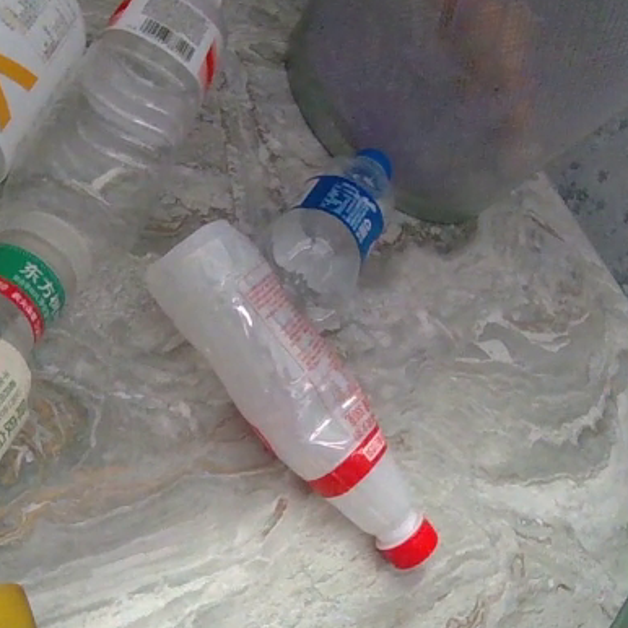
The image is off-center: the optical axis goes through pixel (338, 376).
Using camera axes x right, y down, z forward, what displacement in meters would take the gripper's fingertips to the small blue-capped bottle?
(-0.005, -0.117, 0.265)
